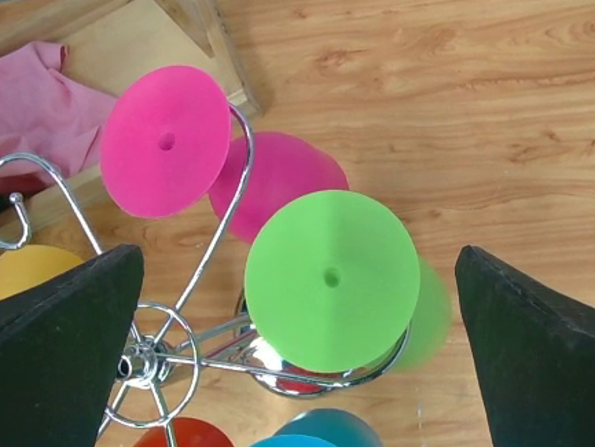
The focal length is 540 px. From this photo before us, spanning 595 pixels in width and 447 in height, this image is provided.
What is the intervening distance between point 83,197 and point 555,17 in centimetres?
56.0

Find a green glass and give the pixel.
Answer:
(331, 281)

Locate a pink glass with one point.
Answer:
(166, 139)

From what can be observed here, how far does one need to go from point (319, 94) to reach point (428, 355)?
34.6 cm

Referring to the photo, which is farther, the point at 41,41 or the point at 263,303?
the point at 41,41

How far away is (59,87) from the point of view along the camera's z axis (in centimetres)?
65.1

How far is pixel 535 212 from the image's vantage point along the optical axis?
52.1cm

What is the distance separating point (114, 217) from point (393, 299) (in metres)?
0.497

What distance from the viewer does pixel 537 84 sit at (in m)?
0.535

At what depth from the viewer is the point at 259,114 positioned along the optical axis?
599 millimetres

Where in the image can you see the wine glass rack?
(147, 366)

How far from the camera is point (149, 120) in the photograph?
266 mm

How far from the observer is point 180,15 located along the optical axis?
53.7 centimetres

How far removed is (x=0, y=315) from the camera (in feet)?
0.319

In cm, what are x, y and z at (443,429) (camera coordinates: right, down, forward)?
(14.0, 19.7, 51.8)

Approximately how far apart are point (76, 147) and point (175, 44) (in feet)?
0.559

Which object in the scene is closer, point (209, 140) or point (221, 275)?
point (209, 140)

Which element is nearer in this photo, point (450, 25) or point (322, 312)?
point (322, 312)

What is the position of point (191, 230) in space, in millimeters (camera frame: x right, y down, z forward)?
(-119, 7, 613)

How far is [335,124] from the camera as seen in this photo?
58.6cm
